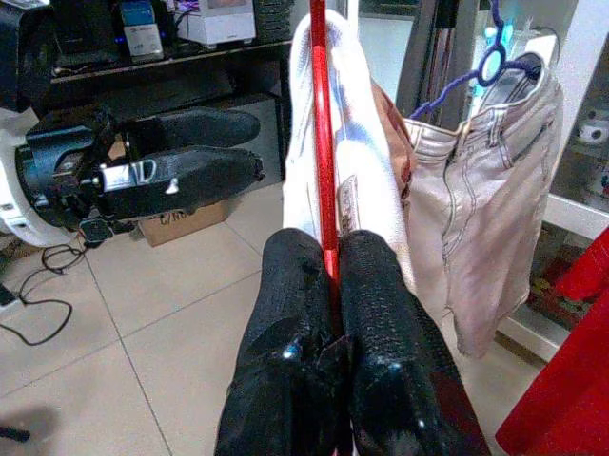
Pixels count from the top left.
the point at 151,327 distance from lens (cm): 117
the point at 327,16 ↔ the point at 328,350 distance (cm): 12
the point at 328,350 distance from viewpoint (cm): 6
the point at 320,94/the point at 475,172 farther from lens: point at 475,172
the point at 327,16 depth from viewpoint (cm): 13
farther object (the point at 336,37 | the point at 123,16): point at 123,16
